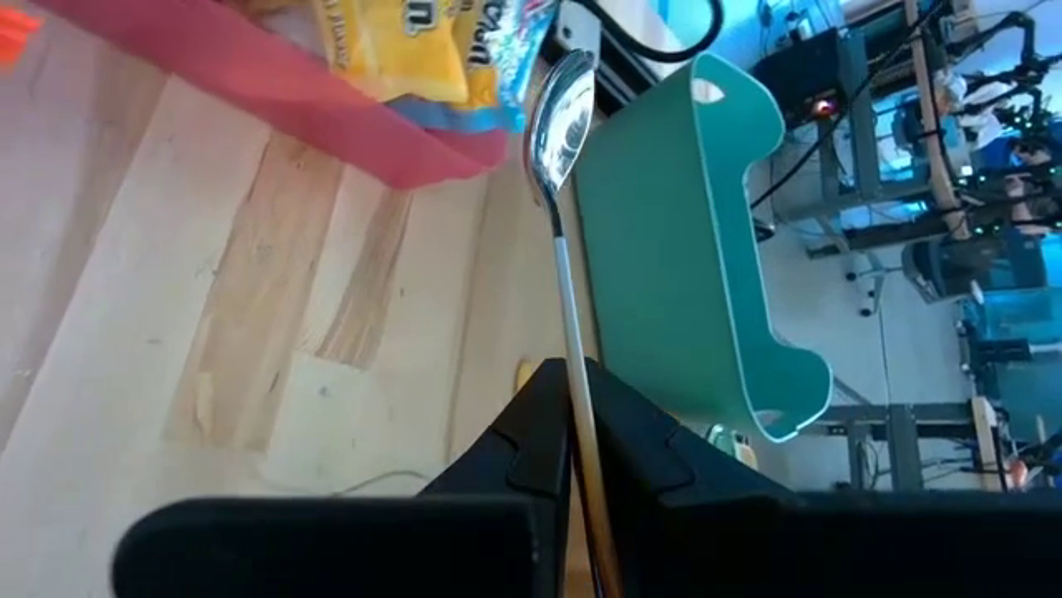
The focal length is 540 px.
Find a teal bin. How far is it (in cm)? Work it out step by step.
Location: (691, 348)
Endpoints: (662, 83), (727, 424)
Apparent size = √((727 - 662)² + (424 - 83)²) = 347 px
Physical size ≈ 23.5 cm
Distance = focal length · physical size / apparent size = 540 · 23.5 / 347 = 36.6 cm
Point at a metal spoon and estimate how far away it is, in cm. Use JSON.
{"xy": [555, 138], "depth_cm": 12.5}
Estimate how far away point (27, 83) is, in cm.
20.2
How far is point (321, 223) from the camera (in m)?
0.278
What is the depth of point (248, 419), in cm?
23.9
